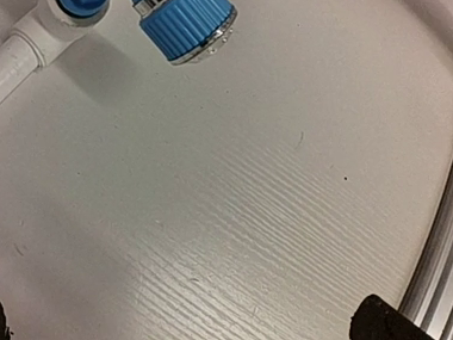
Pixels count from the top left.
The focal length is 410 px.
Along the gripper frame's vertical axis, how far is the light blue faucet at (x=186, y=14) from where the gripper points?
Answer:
5.4 centimeters up
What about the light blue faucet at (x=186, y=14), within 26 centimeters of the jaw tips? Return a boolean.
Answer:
True
